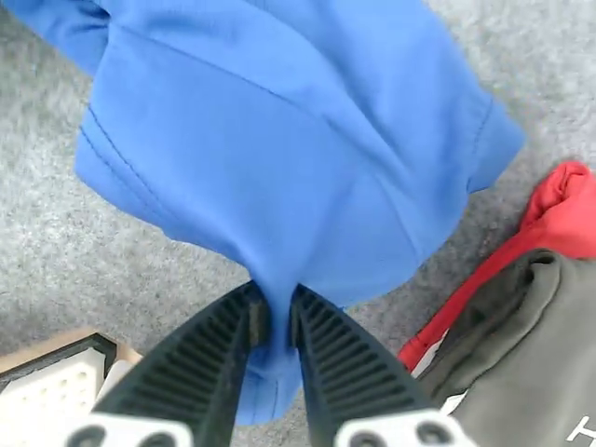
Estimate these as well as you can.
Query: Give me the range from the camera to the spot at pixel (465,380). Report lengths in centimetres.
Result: 20.1 centimetres
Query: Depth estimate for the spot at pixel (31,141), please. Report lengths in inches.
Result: 8.0 inches
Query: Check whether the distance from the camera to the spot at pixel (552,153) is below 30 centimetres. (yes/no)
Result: Yes
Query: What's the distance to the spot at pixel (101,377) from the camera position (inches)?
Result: 9.0 inches
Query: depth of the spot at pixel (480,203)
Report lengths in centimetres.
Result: 24.9 centimetres
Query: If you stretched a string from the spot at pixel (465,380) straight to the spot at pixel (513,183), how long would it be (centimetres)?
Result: 11.9 centimetres
